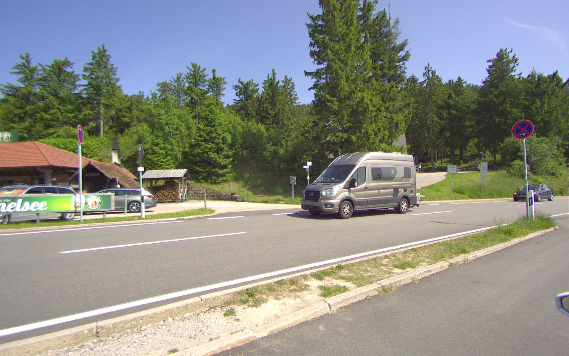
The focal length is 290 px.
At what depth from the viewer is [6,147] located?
2667 centimetres

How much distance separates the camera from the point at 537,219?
9.01 meters

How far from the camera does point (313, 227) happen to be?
8.77 meters

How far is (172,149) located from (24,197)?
2202cm

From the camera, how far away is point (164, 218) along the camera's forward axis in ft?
34.1

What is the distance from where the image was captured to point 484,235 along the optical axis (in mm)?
7156

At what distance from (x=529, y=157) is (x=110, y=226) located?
50949 mm

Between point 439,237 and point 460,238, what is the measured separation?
1.82ft

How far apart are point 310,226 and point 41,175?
2812 centimetres

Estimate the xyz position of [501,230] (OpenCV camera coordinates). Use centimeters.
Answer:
(571, 127, 775)

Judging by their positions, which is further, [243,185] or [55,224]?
[243,185]

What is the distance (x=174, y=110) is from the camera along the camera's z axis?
104 feet

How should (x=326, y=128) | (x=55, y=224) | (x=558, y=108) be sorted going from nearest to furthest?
(x=55, y=224) → (x=326, y=128) → (x=558, y=108)

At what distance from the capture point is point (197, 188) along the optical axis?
93.9 feet

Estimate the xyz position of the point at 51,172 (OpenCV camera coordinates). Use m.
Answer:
(-20.80, -0.61, 25.82)

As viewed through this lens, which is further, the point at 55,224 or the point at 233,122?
the point at 233,122

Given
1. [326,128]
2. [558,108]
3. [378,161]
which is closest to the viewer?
[378,161]

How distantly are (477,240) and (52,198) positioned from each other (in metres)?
12.3

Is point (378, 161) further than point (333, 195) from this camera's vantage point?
Yes

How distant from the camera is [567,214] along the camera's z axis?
1223 cm

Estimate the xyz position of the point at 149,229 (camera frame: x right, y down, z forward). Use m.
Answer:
(-3.78, 1.30, 8.06)

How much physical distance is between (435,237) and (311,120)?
2245cm

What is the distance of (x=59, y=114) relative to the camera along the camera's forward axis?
2045 inches
